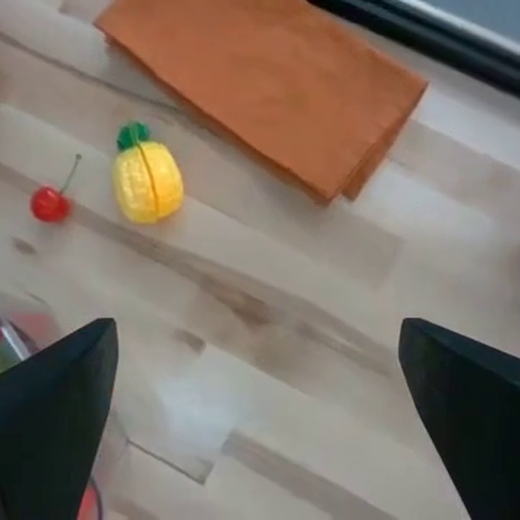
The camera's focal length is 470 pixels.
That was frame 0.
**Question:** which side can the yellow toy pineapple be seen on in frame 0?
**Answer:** left

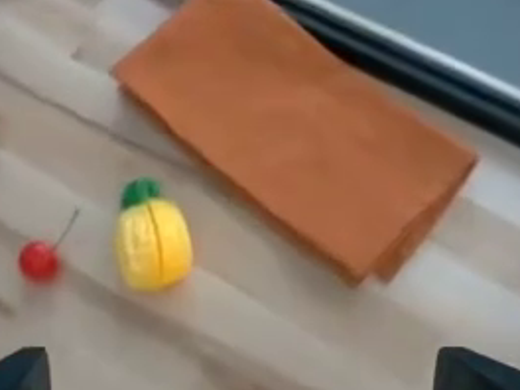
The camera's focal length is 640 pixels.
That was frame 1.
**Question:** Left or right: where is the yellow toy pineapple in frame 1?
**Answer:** left

